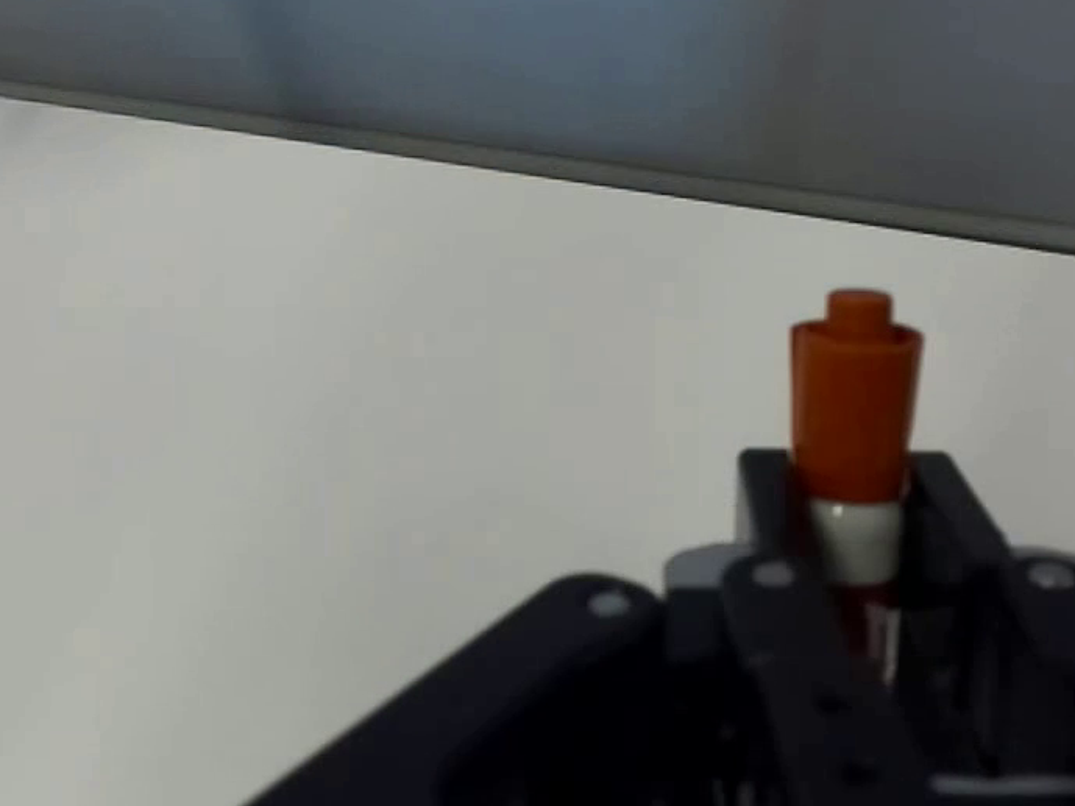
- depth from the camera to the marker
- about 6 inches
